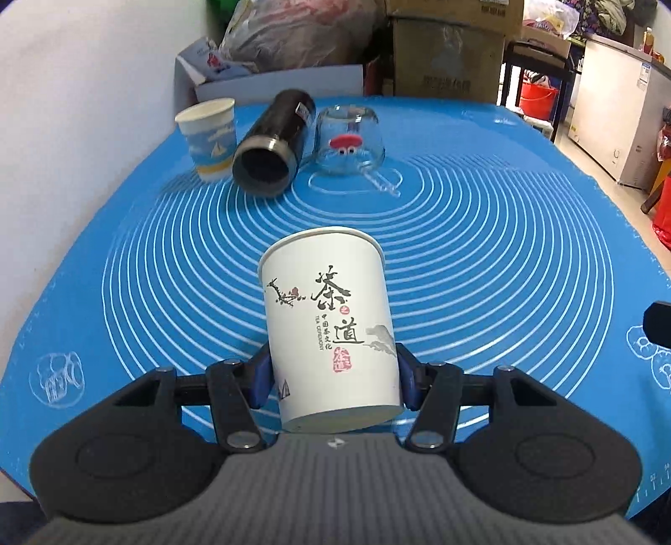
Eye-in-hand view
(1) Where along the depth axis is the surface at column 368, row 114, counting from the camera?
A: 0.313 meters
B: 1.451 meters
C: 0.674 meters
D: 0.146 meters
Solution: A
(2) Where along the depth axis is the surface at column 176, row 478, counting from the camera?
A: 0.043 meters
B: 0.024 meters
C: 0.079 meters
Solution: A
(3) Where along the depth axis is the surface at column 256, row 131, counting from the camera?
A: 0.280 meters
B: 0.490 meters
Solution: A
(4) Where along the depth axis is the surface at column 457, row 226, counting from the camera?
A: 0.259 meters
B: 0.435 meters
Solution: A
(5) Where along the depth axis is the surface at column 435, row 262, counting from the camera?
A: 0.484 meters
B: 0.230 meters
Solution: B
